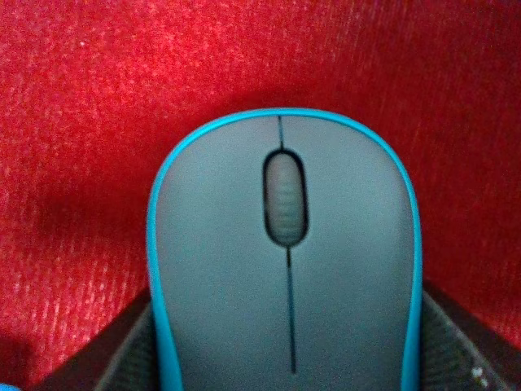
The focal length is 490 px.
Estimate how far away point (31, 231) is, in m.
0.125
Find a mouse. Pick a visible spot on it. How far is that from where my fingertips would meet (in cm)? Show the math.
Where the fingertips would meet: pixel (278, 319), depth ≈ 12.4 cm
Mouse: pixel (285, 235), depth ≈ 10.2 cm
Forward = object depth − fingertip depth = 10.2 − 12.4 = -2.2 cm
Right of the fingertips ≈ 0.1 cm
Down from the fingertips ≈ -2.2 cm
Total distance = √(forward² + right² + down²) = √((-2.2)² + 0.1² + (-2.2)²) = 3.1 cm
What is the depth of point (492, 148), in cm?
12.6
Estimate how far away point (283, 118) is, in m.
0.110
